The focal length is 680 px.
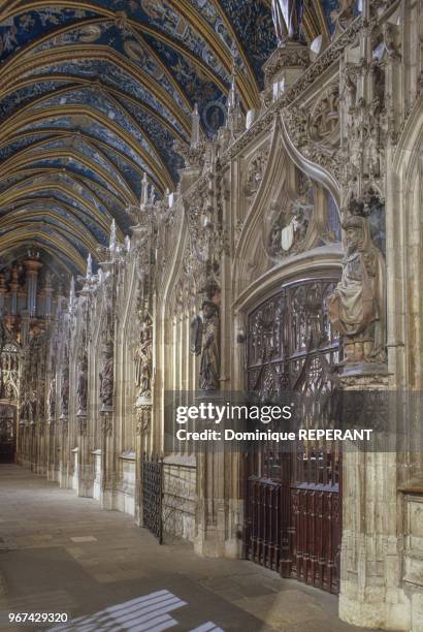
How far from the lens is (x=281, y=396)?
877 centimetres

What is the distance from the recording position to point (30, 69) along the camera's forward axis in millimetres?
17453

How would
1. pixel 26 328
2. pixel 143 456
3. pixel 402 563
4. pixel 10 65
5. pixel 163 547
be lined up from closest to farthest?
pixel 402 563, pixel 163 547, pixel 143 456, pixel 10 65, pixel 26 328

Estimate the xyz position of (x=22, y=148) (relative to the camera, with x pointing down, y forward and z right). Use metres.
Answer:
(-5.53, 22.47, -6.24)

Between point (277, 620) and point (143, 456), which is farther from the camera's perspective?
point (143, 456)

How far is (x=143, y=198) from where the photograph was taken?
14.9 meters

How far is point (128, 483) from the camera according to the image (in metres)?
14.9

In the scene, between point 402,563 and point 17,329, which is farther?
point 17,329

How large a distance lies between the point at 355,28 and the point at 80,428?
15369mm

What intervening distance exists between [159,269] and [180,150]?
265cm

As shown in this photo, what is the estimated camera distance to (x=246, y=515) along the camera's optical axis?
934 cm

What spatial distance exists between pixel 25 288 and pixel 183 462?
2627 centimetres

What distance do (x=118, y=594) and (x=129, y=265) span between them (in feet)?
32.3

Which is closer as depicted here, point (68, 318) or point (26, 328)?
point (68, 318)

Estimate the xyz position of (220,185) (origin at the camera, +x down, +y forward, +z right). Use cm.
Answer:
(-198, 1036, 13)

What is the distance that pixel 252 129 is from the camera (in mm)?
9445

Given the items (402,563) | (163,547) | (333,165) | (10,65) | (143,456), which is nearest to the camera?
(402,563)

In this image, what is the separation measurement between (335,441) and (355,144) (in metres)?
3.17

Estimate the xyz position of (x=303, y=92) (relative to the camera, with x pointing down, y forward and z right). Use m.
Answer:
(-2.71, 8.26, 1.12)

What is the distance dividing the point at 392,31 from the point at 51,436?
22683 millimetres

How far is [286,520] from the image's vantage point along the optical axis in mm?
8250

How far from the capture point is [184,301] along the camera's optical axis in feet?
40.7

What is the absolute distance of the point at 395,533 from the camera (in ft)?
19.7
